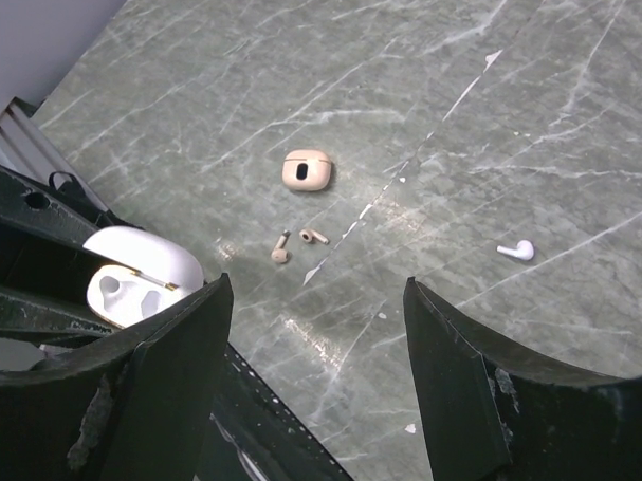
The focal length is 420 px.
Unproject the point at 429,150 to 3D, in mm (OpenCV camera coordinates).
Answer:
(115, -95, 434)

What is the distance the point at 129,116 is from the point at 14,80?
20.9 cm

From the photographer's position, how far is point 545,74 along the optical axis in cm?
41.5

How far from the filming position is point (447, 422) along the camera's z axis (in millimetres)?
91

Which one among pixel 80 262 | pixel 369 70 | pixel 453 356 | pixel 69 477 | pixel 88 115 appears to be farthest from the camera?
pixel 88 115

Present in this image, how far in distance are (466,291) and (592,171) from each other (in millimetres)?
163

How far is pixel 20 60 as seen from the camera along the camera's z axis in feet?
2.00

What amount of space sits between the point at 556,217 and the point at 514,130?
9.7cm

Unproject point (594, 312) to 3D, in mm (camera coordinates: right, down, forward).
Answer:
(242, 63, 359)

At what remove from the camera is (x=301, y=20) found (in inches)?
20.42

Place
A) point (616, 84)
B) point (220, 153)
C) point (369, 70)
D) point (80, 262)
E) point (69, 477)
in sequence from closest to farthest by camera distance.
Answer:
point (69, 477)
point (80, 262)
point (616, 84)
point (369, 70)
point (220, 153)

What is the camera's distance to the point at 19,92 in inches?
24.96

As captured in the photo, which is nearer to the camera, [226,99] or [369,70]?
[369,70]

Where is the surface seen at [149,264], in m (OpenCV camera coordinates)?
(-0.065, 0.009, 0.159)

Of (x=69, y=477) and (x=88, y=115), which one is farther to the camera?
(x=88, y=115)

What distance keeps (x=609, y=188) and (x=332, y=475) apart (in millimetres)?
374

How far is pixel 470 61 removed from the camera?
441mm

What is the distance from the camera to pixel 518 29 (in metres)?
0.43

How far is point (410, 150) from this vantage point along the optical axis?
440mm

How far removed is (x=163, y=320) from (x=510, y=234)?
36.5cm

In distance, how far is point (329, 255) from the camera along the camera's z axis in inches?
17.44

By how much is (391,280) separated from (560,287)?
153 millimetres

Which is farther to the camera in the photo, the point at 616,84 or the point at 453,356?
the point at 616,84
